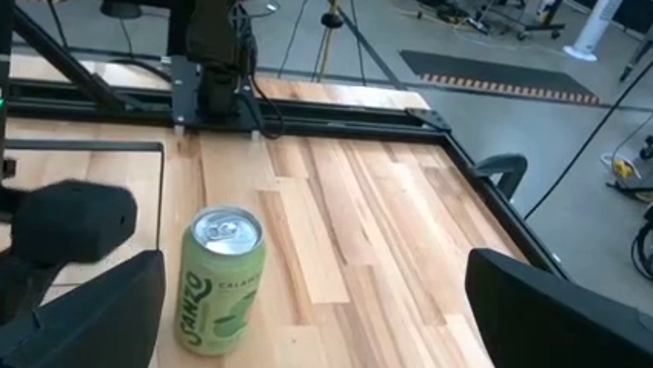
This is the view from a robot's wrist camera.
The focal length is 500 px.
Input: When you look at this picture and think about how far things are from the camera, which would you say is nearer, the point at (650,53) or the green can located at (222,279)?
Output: the green can located at (222,279)
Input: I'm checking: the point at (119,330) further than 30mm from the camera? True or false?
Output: true
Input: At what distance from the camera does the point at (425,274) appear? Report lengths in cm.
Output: 56.9cm
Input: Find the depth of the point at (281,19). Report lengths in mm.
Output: 3577mm
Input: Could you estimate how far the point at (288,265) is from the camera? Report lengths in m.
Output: 0.526m
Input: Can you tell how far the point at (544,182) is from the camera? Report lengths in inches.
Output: 103.0in
